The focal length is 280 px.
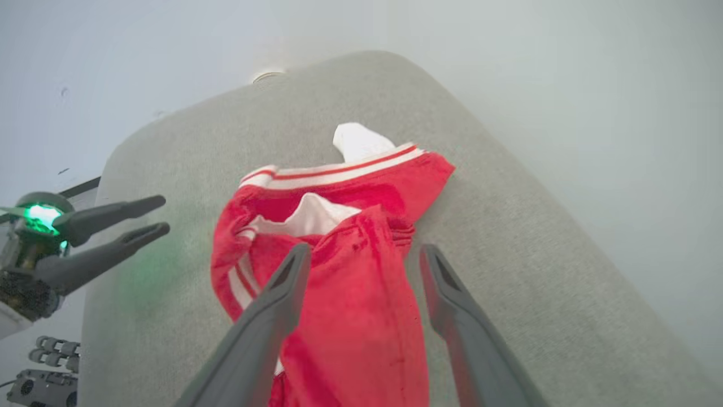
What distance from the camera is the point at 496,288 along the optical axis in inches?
8.80

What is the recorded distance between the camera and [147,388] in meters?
0.228

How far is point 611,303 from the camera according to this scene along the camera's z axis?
20.9 cm

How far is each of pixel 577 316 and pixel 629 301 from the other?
0.047 meters

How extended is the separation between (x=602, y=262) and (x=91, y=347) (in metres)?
0.490

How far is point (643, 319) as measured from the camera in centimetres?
19.9

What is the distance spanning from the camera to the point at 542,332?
7.88 inches

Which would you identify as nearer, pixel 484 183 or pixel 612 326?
pixel 612 326

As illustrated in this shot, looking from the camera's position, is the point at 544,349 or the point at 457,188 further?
the point at 457,188

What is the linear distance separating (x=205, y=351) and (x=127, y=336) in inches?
3.97

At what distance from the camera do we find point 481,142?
0.329 m

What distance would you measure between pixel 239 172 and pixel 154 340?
0.654ft

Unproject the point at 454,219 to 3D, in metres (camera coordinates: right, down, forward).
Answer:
(0.090, -0.006, 0.269)

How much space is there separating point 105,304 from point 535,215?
0.458 m

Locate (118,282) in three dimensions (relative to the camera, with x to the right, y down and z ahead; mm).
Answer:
(-275, 66, 306)

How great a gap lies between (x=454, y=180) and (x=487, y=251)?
3.53 inches

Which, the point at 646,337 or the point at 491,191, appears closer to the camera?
the point at 646,337

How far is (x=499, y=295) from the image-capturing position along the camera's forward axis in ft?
0.721

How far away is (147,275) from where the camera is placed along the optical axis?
0.973ft

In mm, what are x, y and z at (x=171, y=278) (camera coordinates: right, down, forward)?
(-198, 56, 285)

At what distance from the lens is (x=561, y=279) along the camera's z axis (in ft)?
0.735
